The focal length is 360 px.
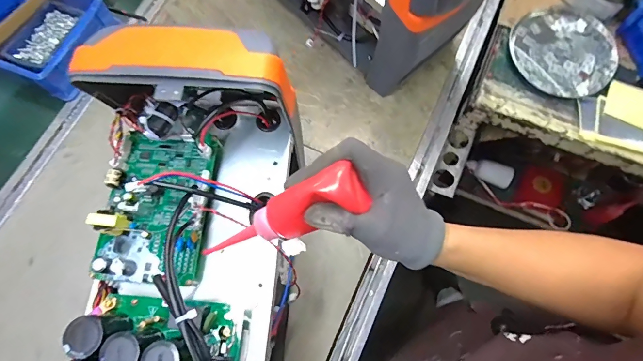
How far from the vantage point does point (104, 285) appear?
0.380 meters

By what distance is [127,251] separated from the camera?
37.7cm

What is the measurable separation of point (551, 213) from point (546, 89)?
459 mm

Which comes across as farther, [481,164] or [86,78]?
[481,164]

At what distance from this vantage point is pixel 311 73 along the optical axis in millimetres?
720

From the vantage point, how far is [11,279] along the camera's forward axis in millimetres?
601

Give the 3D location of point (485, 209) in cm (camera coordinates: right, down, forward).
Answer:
(47.0, 8.3, 103.9)

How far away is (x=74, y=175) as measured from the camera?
65.6 centimetres

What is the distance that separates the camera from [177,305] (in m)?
0.305

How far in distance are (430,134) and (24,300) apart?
748 mm

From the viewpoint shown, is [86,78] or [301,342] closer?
[86,78]

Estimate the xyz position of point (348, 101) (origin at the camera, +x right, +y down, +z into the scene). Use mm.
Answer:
(53, -152, 694)

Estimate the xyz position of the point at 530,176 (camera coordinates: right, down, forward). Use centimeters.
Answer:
(57.2, -1.0, 99.0)

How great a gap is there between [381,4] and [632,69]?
53.1 cm

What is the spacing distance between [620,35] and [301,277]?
753 mm

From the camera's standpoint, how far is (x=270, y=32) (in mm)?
731

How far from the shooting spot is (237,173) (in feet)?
1.401

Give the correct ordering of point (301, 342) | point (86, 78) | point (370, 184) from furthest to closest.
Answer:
point (301, 342)
point (86, 78)
point (370, 184)

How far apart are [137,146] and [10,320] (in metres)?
0.418

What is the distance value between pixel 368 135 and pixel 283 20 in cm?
30.2

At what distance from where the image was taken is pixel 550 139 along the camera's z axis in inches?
25.96

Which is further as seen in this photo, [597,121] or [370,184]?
[597,121]

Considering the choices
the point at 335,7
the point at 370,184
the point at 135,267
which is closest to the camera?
the point at 370,184
